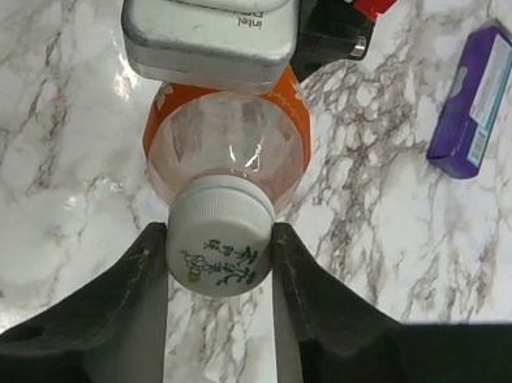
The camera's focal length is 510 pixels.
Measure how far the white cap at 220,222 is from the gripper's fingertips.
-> 1.7 cm
